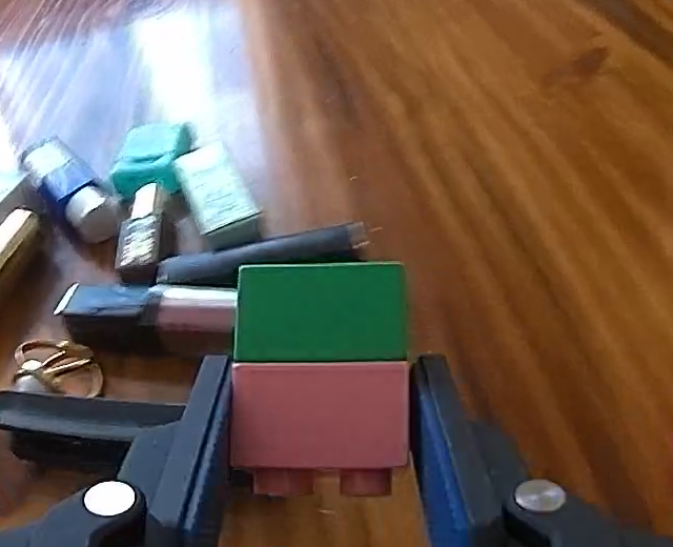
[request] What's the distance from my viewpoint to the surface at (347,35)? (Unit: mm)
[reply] about 433 mm
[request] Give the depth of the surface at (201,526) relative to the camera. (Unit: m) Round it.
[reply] about 0.08 m
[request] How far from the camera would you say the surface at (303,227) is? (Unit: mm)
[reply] about 294 mm
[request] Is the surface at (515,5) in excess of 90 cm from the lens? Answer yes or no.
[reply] no
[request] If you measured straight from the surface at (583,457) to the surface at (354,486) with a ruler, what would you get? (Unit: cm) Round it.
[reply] about 12 cm
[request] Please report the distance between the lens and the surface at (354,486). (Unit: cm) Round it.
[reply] about 11 cm
